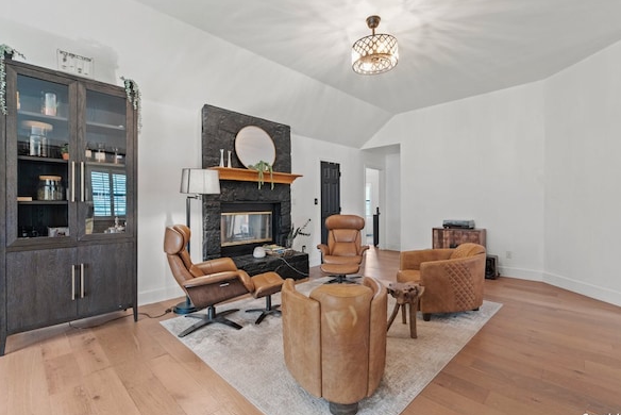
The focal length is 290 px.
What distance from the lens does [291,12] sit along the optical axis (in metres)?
2.82

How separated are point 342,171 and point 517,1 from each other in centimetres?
426

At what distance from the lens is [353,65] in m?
3.04

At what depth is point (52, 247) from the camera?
262cm

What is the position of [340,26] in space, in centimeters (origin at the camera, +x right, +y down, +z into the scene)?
(31, -188, 304)

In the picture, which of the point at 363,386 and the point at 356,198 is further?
the point at 356,198

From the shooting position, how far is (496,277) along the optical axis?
15.3ft

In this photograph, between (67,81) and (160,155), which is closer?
(67,81)

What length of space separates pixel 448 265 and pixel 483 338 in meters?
0.70

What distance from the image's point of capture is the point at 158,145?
3.76 meters

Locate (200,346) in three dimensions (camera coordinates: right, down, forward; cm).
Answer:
(-94, 118, 253)

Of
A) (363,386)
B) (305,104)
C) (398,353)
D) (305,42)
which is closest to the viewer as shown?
(363,386)

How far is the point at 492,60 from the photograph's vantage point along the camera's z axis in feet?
12.7

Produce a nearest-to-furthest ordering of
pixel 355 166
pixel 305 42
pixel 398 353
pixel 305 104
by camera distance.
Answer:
pixel 398 353 → pixel 305 42 → pixel 305 104 → pixel 355 166

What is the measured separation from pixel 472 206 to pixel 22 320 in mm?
6045

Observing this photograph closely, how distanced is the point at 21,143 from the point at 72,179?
0.44 m

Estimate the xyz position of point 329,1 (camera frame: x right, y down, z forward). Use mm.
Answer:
(170, -1871, 2668)

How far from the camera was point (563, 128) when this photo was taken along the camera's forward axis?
166 inches

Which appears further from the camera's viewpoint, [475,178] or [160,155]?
[475,178]

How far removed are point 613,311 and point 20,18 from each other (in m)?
6.53

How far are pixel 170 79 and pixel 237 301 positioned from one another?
2.82 meters

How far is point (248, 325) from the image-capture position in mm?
2961

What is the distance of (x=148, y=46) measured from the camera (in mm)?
3120
